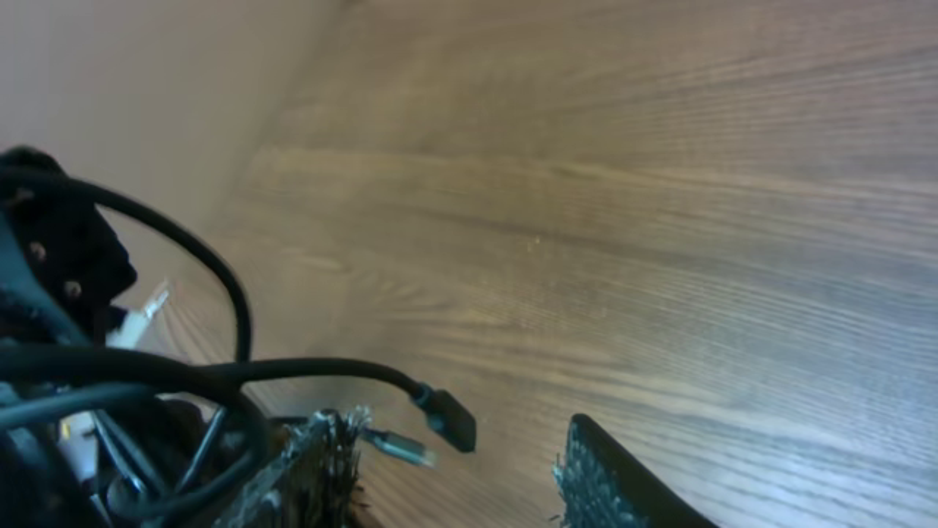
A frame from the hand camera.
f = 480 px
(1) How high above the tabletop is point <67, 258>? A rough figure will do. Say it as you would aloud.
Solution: Two hundred eighty-six millimetres.
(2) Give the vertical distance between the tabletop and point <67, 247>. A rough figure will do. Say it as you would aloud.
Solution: Two hundred eighty-eight millimetres.
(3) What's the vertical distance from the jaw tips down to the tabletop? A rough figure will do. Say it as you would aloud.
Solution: Two hundred fifty millimetres.
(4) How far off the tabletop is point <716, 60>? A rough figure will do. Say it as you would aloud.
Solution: Zero millimetres.
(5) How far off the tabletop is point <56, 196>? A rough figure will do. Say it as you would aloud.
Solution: Three hundred millimetres.
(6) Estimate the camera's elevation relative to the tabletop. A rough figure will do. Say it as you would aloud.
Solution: Three hundred thirty-two millimetres.
